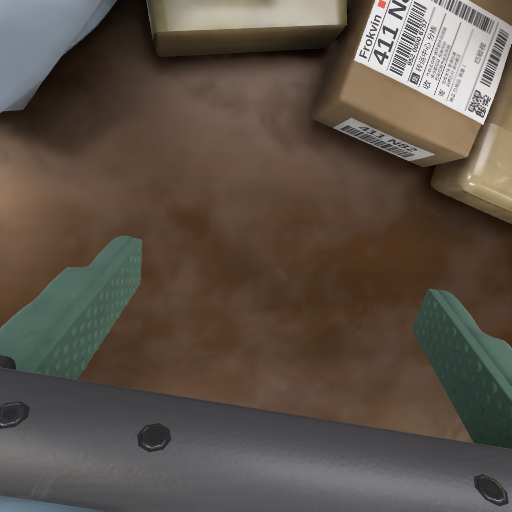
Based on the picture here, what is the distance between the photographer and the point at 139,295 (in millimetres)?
231

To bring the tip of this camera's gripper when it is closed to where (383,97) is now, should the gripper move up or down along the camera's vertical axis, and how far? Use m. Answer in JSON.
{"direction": "up", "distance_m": 0.094}

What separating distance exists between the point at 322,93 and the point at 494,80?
0.093 m

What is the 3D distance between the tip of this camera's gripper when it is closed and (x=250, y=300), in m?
0.095

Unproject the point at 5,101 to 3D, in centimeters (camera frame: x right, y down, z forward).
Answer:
(-10.3, -6.4, 15.9)

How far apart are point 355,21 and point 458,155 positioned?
0.305 ft

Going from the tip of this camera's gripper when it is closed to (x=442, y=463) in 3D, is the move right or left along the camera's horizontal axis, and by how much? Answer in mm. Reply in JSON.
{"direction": "right", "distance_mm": 19}

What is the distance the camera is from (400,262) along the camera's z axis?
0.860 ft

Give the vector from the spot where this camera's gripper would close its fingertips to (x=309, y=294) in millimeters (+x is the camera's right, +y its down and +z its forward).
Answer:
(25, 14, 100)

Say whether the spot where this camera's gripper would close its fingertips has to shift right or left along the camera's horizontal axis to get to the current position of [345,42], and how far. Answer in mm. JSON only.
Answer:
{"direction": "right", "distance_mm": 40}

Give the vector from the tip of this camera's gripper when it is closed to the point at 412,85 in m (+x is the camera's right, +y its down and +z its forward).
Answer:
(0.071, -0.100, 0.049)

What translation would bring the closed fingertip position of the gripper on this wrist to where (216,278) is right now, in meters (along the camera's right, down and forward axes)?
(-0.035, 0.002, 0.087)

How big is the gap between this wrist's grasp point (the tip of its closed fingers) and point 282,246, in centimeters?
9.4

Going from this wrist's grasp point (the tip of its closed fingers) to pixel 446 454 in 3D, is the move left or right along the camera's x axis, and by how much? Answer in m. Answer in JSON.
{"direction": "right", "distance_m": 0.020}

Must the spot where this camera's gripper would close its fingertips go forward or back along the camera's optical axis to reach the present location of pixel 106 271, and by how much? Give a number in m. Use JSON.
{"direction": "back", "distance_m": 0.032}

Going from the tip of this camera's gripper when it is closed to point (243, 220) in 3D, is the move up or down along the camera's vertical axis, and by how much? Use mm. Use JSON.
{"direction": "up", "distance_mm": 34}

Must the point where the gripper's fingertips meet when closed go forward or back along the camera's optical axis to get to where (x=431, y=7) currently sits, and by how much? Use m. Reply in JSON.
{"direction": "forward", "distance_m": 0.045}

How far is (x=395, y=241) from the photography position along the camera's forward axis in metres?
0.259

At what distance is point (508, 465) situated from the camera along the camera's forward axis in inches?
2.44

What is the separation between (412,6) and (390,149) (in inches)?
2.93
